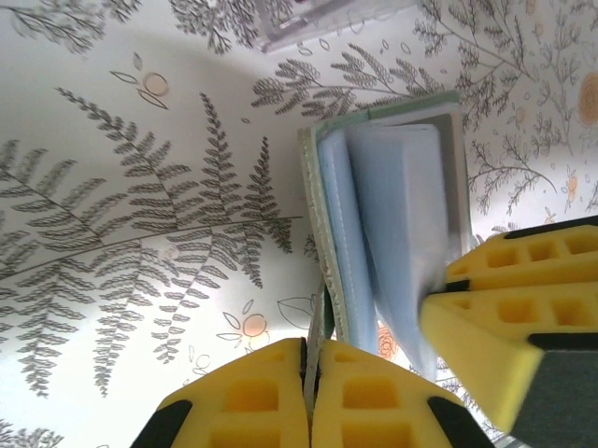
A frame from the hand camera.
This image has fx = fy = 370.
- Work out how far the surface at (107, 277) is from the surface at (209, 288).
- 0.036 m
- How far does the surface at (311, 281) lie from the point of view of this shot?
- 0.166 m
- From the viewpoint of this shot, is the surface at (209, 288) under 0.07 m away? True or false?
- False
- I'm trying to figure out if the surface at (372, 51) or the surface at (107, 277) is closer to the camera. Which?
- The surface at (107, 277)
- So how far is the surface at (17, 377) from the surface at (372, 51)?
- 0.184 m
- i need the depth for the surface at (17, 377)
- 0.113 m
